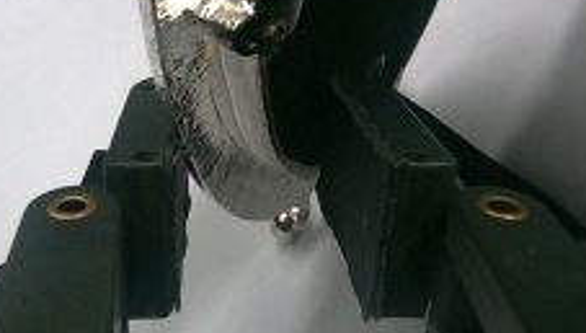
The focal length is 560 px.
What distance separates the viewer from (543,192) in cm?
15.9

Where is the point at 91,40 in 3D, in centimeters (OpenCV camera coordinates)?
(-8.5, -5.4, 22.7)

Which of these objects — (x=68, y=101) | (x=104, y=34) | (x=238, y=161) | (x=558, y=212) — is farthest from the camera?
(x=104, y=34)

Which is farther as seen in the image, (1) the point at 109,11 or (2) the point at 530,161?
(1) the point at 109,11

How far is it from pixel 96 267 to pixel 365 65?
0.240ft

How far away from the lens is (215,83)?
3.31 inches

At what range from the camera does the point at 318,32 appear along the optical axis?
9.8 centimetres

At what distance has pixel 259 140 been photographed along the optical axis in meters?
0.096

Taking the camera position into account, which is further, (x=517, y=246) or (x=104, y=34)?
(x=104, y=34)

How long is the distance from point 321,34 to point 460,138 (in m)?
0.086

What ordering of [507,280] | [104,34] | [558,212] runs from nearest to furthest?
[507,280]
[558,212]
[104,34]

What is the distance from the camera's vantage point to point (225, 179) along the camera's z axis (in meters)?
0.096

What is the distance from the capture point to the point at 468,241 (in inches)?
2.98

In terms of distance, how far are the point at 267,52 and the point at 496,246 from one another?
4.1cm

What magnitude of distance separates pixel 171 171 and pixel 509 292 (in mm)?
47

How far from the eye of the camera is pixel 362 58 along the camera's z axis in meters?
0.115

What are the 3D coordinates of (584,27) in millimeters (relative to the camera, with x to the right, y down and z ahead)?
(96, -47, 198)

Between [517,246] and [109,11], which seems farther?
[109,11]

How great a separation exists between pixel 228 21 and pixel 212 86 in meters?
0.010

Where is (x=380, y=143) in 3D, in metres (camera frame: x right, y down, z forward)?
(0.013, -0.004, 0.087)

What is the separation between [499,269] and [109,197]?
50 mm

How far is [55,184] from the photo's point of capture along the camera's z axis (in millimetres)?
177

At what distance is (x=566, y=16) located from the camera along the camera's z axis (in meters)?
0.202
